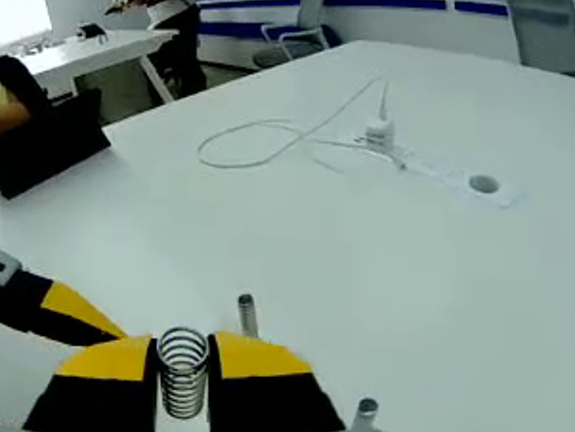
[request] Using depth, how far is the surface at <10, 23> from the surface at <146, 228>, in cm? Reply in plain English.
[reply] The distance from the surface at <10, 23> to the surface at <146, 228> is 465.9 centimeters.
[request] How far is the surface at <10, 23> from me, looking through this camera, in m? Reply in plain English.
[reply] From where the picture was taken, the surface at <10, 23> is about 3.379 meters away.
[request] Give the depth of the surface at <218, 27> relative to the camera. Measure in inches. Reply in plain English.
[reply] In camera coordinates, the surface at <218, 27> has a depth of 154.8 inches.
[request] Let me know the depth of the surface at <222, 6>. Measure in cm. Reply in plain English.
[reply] In camera coordinates, the surface at <222, 6> has a depth of 369.7 centimeters.
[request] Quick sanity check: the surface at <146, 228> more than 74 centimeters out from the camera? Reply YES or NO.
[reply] NO
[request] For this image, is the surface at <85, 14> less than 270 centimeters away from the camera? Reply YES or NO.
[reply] NO
